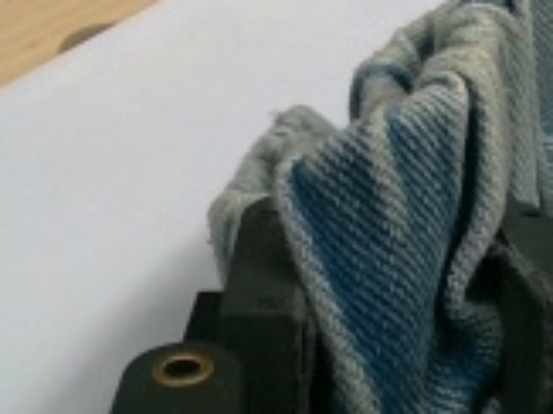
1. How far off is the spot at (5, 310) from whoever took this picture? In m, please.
roughly 0.240 metres
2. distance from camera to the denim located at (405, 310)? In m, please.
roughly 0.088 metres
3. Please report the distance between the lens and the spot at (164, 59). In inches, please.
roughly 13.5 inches
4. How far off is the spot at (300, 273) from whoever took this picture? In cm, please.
roughly 8.8 centimetres
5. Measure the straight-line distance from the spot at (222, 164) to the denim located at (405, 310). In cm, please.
roughly 21.1 centimetres
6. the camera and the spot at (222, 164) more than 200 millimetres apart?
yes
